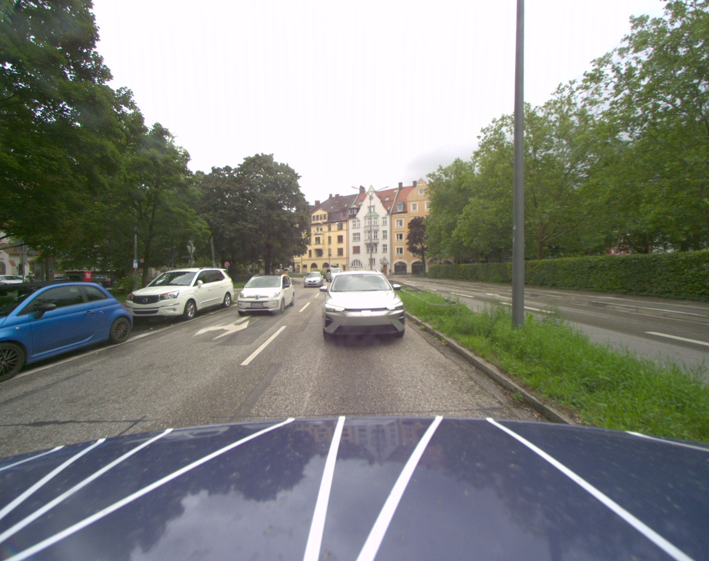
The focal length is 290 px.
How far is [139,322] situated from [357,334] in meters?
7.29

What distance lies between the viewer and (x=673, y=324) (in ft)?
28.7

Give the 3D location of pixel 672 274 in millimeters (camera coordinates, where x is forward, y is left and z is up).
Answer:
(12398, -13037, 274)

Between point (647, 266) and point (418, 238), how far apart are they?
53.3 meters

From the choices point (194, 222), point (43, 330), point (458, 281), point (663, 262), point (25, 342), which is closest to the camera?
point (25, 342)

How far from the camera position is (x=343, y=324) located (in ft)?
18.5

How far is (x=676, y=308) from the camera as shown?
35.3 ft

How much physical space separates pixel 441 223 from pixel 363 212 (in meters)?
46.7

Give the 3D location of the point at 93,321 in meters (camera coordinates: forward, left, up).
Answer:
(5.75, 5.42, -0.84)

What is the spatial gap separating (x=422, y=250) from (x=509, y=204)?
38280 millimetres

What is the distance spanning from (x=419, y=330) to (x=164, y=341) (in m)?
6.47

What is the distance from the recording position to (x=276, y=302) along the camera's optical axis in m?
10.1

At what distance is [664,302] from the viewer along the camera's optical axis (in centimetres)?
1236

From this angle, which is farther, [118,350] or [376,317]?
[118,350]

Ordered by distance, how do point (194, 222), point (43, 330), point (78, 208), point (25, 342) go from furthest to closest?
point (194, 222) → point (78, 208) → point (43, 330) → point (25, 342)

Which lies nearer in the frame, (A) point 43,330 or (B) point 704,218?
(A) point 43,330

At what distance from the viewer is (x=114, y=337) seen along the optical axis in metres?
6.28

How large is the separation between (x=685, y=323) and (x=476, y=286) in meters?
14.4

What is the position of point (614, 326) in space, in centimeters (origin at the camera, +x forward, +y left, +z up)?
(844, -728, -128)

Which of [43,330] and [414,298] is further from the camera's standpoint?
[414,298]

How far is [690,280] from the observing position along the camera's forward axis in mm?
11649

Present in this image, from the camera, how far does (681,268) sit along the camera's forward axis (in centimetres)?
1191

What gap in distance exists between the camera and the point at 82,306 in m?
5.62
